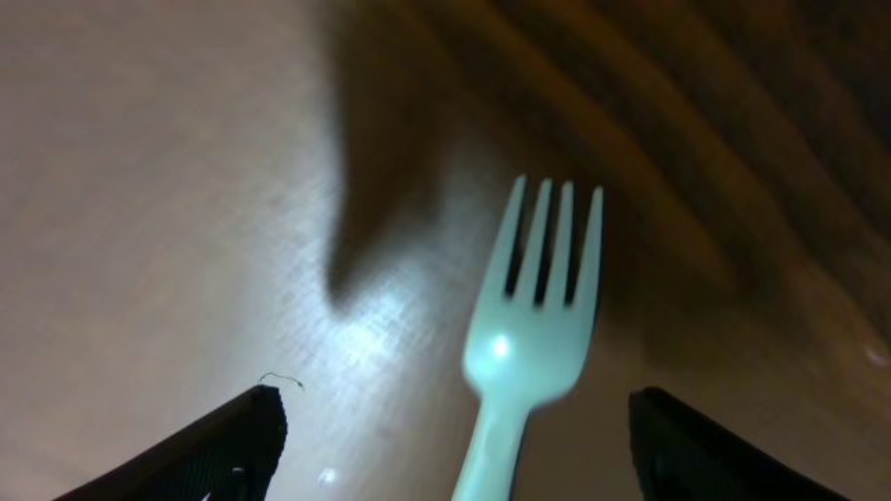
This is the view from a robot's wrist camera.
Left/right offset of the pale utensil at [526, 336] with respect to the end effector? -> It's 1.7 centimetres to the right.
